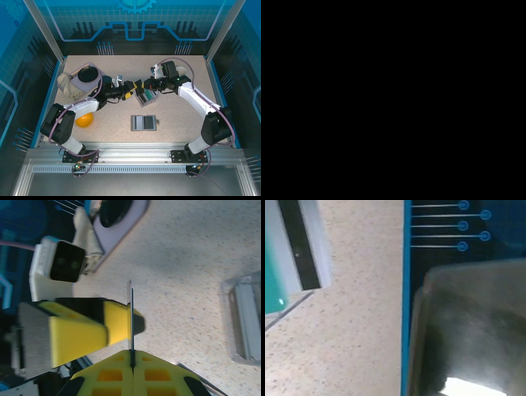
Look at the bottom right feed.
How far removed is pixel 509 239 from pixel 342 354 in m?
0.379

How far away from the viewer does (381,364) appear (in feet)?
1.910

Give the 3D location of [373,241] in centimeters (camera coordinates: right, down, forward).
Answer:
(-3.0, -7.8, 53.5)

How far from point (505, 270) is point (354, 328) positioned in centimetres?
40.7

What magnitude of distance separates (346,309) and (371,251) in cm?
10.3

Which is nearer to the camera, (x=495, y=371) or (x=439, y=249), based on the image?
(x=495, y=371)

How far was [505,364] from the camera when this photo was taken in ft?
0.343

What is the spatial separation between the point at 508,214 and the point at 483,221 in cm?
4.3

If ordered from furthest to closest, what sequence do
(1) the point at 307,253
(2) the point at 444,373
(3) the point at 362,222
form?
1. (3) the point at 362,222
2. (1) the point at 307,253
3. (2) the point at 444,373

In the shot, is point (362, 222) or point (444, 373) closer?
point (444, 373)

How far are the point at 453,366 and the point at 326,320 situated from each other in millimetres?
334

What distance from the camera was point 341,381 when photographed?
1.491 ft

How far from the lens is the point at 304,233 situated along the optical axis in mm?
231

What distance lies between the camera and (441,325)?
8.8cm

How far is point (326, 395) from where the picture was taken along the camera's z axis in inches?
16.58

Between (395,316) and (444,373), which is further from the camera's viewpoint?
(395,316)

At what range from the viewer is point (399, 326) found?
661 millimetres

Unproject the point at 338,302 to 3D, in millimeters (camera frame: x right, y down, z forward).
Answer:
(-65, 5, 440)

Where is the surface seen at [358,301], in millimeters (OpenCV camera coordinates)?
(-46, 4, 495)

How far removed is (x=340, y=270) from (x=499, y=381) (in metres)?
0.353

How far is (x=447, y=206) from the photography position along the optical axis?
700mm

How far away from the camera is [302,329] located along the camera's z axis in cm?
37.1

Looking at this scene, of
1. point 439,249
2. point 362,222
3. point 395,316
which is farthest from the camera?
point 439,249
